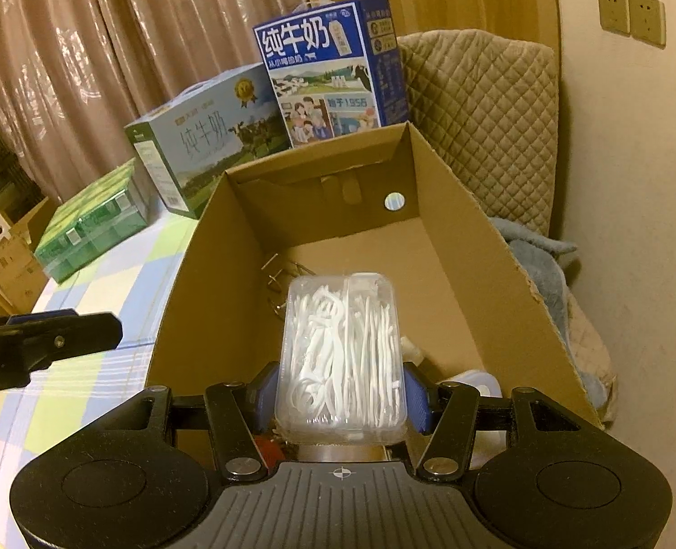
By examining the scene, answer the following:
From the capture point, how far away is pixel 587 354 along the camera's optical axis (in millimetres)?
535

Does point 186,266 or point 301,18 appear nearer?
point 186,266

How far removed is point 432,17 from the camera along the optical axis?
1.630 ft

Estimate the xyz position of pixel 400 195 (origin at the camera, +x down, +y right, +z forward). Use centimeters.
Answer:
(-9.6, 7.5, 39.9)

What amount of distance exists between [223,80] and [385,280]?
55.1cm

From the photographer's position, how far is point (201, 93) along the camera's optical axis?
483 mm

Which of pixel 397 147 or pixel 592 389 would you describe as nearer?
pixel 397 147

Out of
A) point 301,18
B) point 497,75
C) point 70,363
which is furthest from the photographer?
point 497,75

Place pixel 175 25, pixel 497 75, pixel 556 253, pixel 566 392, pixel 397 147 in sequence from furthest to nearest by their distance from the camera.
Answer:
1. pixel 175 25
2. pixel 556 253
3. pixel 497 75
4. pixel 397 147
5. pixel 566 392

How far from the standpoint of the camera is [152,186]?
0.738 m

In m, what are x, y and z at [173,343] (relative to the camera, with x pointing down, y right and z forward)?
(0.044, -0.107, 0.199)

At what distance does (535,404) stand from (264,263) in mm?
374

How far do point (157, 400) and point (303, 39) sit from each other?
552mm

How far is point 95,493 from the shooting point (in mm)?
38

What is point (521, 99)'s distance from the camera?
54.9 centimetres

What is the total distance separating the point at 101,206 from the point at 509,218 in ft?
2.894

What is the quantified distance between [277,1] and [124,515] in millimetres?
1581

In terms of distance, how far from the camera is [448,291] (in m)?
0.327

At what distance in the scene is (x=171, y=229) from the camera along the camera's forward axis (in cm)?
56.8

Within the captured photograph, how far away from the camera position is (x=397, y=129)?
33.4cm

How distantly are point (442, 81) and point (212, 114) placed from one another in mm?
422

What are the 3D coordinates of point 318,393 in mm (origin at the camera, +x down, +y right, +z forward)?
(46, -8, 124)

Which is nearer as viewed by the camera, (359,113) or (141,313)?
(141,313)
